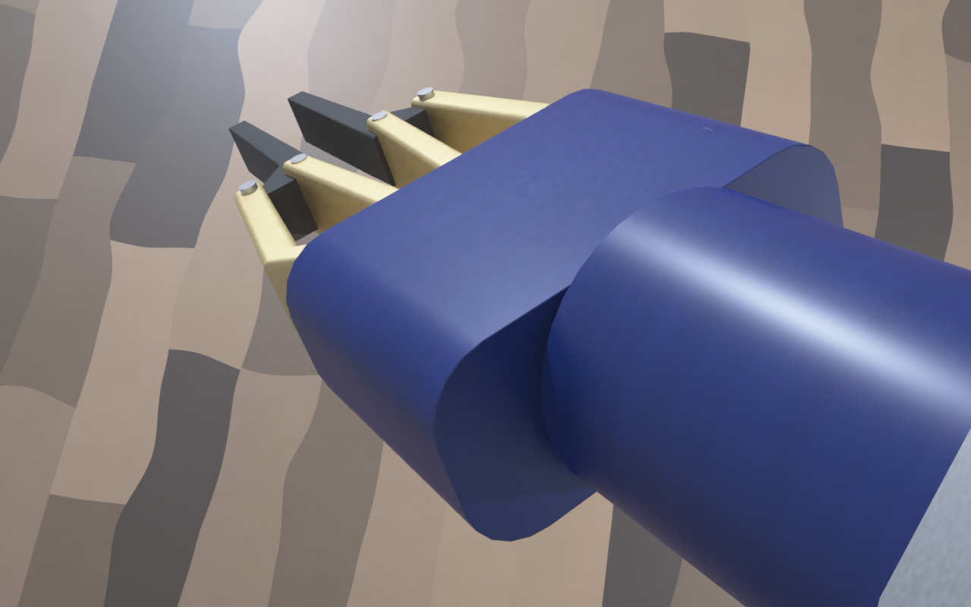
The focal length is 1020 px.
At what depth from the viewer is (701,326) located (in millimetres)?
134

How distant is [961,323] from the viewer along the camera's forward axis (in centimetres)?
11.5

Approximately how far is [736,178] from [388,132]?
115mm

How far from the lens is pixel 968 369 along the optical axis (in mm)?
110

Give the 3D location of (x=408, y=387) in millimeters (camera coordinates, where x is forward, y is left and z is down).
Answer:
(160, 12, 13)

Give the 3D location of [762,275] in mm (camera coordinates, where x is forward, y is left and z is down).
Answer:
(135, -37, -4)

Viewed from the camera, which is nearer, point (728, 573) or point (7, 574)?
point (728, 573)

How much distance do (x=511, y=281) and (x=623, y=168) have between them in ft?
0.119

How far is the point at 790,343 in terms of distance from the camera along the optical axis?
0.124m

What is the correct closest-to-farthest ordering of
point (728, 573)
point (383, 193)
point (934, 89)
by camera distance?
point (728, 573) → point (383, 193) → point (934, 89)

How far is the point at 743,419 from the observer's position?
125 millimetres

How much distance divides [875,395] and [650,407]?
0.032 meters

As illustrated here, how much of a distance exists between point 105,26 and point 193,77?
0.080m

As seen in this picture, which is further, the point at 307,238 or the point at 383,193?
the point at 307,238

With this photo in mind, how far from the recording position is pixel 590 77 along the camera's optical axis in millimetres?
742

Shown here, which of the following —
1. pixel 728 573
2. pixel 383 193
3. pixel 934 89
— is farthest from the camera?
pixel 934 89

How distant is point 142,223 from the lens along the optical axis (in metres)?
0.706

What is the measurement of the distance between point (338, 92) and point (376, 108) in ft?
0.100

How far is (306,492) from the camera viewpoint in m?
0.654

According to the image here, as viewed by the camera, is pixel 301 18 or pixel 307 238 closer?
pixel 307 238

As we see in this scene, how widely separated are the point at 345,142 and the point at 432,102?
33mm

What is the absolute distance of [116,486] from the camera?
25.73 inches

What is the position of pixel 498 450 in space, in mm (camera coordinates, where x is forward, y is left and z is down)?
(163, -2, 23)
